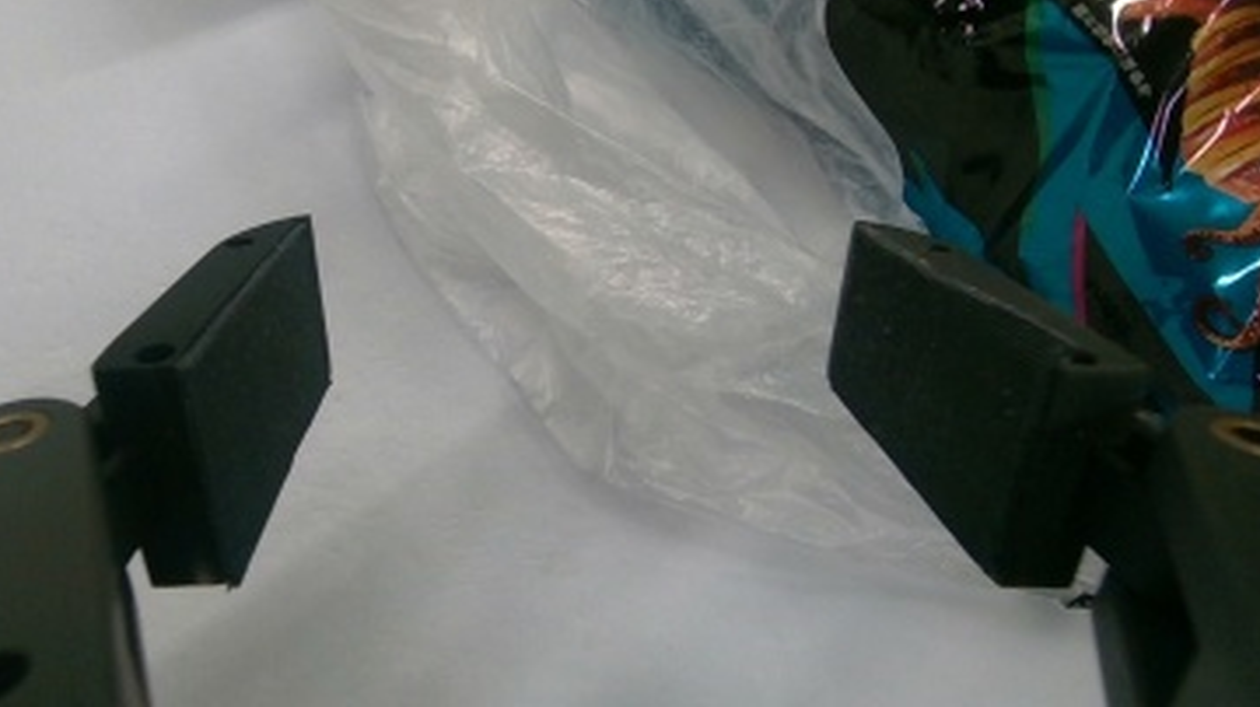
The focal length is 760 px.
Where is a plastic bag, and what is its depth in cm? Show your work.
Position in the image: (635, 148)
Endpoints: (431, 277), (893, 150)
Span in the image = √((893 − 431)² + (277 − 150)²) = 479 px
Physical span ≈ 11.7 cm
Distance = focal length × physical span / span in the image = 760 × 11.7 / 479 = 18.6 cm
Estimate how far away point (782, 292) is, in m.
0.172
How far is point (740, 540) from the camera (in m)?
0.148
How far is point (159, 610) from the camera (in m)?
0.127
